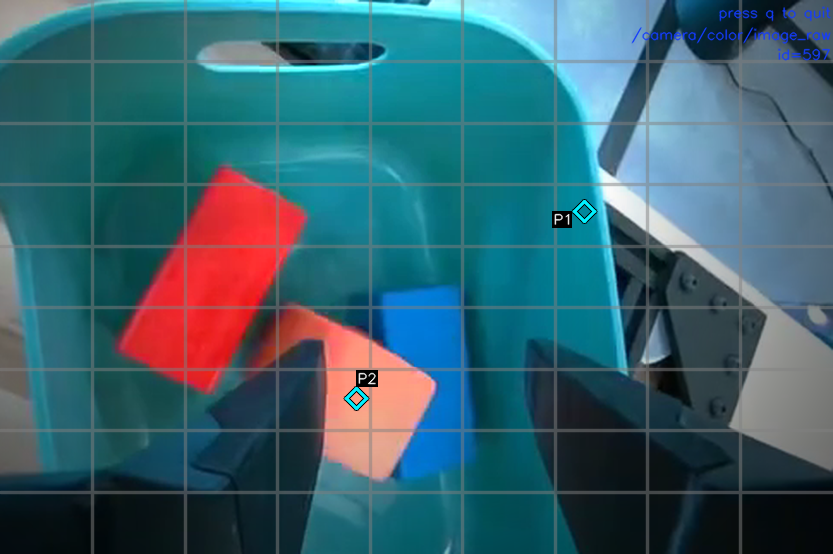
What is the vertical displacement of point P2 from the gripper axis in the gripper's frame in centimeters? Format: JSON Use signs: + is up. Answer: {"up_cm": -3.8}
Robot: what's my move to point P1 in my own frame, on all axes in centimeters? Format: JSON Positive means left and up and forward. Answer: {"left_cm": -4.5, "up_cm": 1.6, "forward_cm": 5.2}
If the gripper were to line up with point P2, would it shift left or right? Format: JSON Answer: {"value": "left"}
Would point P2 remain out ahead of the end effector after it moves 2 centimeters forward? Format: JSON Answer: {"value": true}
